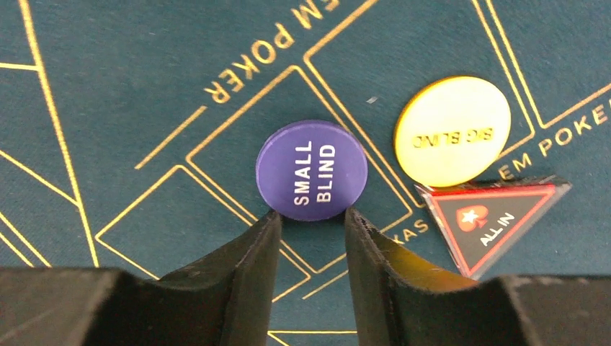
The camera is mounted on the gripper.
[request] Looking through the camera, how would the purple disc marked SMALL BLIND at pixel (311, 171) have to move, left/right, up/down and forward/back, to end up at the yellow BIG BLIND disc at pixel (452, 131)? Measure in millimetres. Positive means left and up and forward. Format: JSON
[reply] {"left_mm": -58, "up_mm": 16, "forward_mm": 0}
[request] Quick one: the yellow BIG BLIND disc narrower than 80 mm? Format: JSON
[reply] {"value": true}
